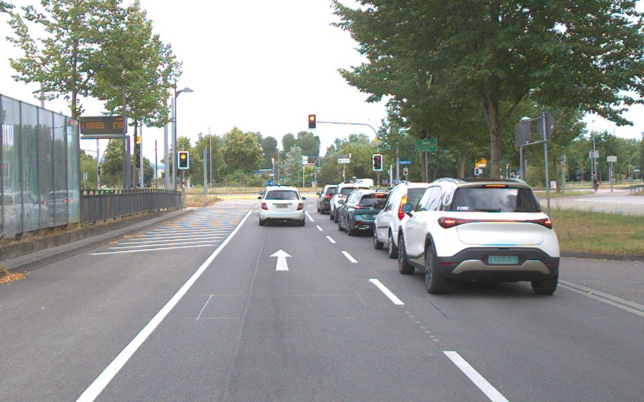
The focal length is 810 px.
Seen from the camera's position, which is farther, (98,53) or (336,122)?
(336,122)

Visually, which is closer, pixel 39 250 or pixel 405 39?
pixel 39 250

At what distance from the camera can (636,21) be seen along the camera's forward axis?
22.8 meters

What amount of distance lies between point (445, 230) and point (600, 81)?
12.9 metres

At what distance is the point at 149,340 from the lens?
25.8 feet

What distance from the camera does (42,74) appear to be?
868 inches

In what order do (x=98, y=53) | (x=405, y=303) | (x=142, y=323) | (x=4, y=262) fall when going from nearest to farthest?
1. (x=142, y=323)
2. (x=405, y=303)
3. (x=4, y=262)
4. (x=98, y=53)

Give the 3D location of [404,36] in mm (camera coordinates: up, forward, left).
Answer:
(4738, 24585, -2497)

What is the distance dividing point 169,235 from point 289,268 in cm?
978

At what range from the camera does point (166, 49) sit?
32130 mm

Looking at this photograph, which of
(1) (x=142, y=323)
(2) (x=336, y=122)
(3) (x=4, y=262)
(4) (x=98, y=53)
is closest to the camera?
(1) (x=142, y=323)

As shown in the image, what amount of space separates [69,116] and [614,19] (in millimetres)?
14632

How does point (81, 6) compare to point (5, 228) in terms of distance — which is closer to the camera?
point (5, 228)

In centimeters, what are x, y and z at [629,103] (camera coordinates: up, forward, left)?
(259, 2303, -861)

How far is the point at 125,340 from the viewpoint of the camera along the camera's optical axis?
7.96 metres

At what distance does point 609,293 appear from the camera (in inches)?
459

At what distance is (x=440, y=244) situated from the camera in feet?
37.6

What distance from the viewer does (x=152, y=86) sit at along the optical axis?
1236 inches

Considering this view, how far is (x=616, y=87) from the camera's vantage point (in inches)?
947

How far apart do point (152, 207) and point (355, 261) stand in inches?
712

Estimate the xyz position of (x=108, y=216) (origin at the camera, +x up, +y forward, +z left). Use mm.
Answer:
(-459, 24367, 6460)

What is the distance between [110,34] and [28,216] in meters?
6.96

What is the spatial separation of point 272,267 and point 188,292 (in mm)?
3595
